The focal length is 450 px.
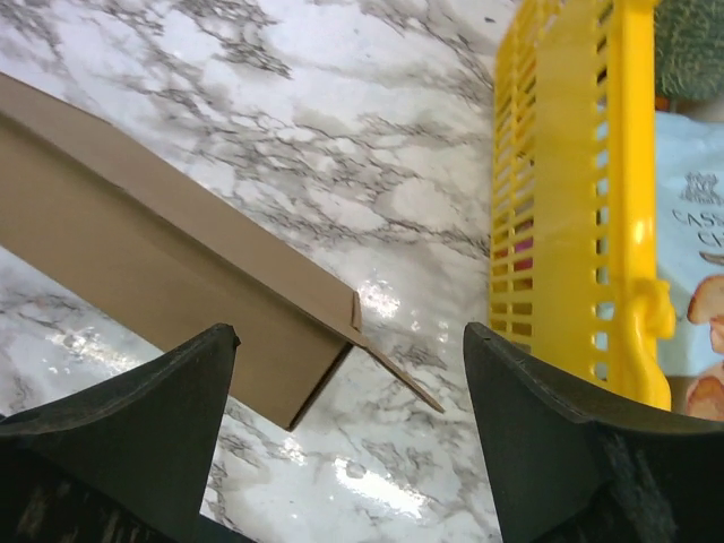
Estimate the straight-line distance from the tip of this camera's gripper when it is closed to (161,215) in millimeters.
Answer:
113

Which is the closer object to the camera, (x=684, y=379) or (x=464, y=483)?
(x=684, y=379)

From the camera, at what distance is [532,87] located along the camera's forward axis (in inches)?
13.45

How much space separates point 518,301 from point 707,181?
150mm

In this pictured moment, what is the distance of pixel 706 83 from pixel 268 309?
1.026 ft

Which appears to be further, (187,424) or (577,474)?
(187,424)

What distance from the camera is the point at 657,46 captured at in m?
0.28

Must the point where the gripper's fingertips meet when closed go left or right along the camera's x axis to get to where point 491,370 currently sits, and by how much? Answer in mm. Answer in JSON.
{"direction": "right", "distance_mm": 38}

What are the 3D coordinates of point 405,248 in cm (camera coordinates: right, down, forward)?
(3.8, -2.4, 41.5)

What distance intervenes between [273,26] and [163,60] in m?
0.11

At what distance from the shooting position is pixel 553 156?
28.9 centimetres

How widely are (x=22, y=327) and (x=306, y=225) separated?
0.25 metres

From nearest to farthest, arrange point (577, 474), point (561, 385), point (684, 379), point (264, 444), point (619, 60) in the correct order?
point (577, 474), point (561, 385), point (619, 60), point (684, 379), point (264, 444)

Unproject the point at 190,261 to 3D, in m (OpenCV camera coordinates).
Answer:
(-0.082, -0.006, 0.208)

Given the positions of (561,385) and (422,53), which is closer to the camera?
(561,385)

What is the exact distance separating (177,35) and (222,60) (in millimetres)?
47

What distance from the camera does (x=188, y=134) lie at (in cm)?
39.9

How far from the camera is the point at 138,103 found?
1.298 ft

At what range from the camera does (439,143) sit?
1.407 ft

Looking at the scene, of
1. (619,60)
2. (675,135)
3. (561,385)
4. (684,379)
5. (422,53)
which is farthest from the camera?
(422,53)

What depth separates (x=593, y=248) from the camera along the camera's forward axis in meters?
0.23

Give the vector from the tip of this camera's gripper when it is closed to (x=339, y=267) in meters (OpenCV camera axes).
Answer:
(-0.017, -0.025, 0.257)

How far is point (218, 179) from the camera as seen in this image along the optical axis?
39.8cm

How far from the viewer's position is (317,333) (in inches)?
8.42

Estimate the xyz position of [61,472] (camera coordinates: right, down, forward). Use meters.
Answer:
(-0.044, 0.029, 0.064)

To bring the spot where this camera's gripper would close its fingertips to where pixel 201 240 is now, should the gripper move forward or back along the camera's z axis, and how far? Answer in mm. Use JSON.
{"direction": "forward", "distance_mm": 59}

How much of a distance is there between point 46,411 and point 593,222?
0.798 ft
